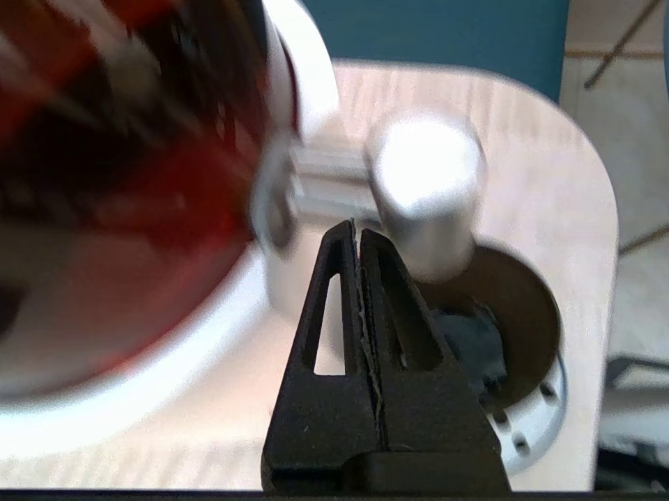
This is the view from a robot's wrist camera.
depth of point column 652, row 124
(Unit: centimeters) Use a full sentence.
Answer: The distance from the camera to point column 652, row 124 is 109 centimetres.
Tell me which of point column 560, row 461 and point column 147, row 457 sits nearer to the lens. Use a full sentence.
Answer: Comparing point column 560, row 461 and point column 147, row 457, the smaller distance from the camera belongs to point column 560, row 461.
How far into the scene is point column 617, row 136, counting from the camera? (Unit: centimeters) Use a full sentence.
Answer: In camera coordinates, point column 617, row 136 has a depth of 109 centimetres.
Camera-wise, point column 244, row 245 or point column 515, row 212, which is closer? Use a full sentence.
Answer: Between point column 244, row 245 and point column 515, row 212, the one closer to the camera is point column 244, row 245.
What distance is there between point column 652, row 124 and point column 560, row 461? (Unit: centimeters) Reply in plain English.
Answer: Straight-line distance, point column 652, row 124 to point column 560, row 461: 107 centimetres.
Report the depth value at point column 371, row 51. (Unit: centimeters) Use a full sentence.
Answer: The z-distance from the camera to point column 371, row 51 is 88 centimetres.
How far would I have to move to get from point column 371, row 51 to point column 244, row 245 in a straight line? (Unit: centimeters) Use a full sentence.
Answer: Measured in 3D, the distance from point column 371, row 51 to point column 244, row 245 is 83 centimetres.
